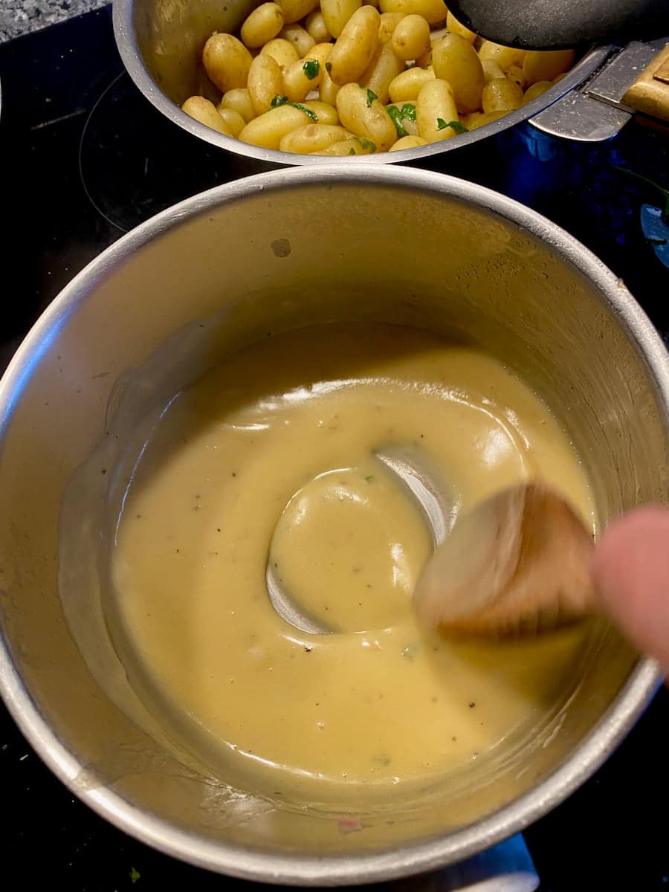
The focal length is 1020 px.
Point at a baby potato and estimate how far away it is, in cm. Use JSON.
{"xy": [459, 70], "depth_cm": 42.9}
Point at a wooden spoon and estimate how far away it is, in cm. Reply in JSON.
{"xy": [508, 568], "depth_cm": 31.5}
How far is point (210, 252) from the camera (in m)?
0.354
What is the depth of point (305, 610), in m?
0.370
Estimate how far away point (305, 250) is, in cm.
37.0
